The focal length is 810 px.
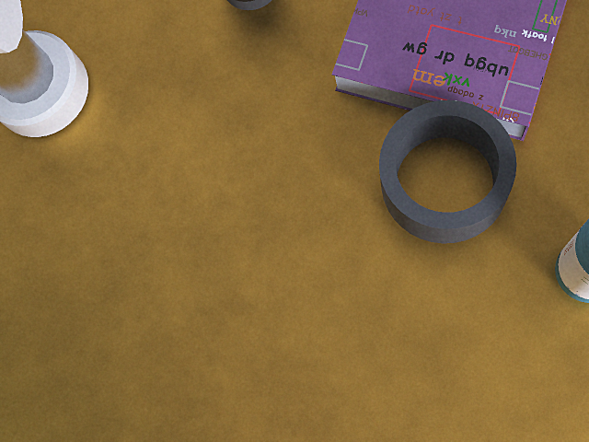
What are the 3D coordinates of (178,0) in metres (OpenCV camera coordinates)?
(-0.104, -0.197, 0.722)

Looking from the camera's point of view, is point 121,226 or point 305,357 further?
point 121,226

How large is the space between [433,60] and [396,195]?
12.1 centimetres

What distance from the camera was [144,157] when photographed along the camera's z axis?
27.10 inches

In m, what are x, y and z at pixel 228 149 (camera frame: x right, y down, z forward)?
(-0.055, -0.060, 0.679)

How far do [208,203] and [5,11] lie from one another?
0.696 ft

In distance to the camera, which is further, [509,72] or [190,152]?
[190,152]

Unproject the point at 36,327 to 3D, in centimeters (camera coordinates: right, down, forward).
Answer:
(-21.2, 8.7, 66.4)

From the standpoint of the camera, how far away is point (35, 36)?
2.271ft

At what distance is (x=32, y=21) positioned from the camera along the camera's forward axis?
73.7 centimetres

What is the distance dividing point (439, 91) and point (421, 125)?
3.5 centimetres

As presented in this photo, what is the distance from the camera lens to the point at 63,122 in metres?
0.695

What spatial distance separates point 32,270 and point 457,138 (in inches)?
14.52

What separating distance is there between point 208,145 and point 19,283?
0.641 feet

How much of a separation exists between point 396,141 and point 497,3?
0.146 meters

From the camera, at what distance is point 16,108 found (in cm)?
67.7

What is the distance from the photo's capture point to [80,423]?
0.639 meters

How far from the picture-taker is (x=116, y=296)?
0.661 m

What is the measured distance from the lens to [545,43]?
63.0cm

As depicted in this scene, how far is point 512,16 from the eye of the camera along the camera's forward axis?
63.9cm
